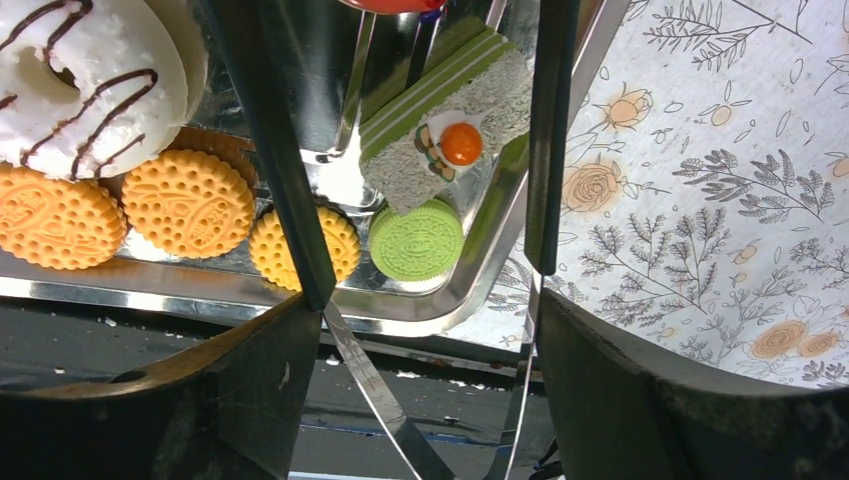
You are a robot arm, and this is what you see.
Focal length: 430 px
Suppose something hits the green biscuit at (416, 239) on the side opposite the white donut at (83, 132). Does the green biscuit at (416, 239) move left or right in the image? left
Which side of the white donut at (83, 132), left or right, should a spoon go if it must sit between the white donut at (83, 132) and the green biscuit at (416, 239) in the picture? right
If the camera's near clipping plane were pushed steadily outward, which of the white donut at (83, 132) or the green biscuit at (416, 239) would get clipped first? the white donut
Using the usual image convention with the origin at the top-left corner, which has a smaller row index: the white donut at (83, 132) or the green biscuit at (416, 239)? the white donut
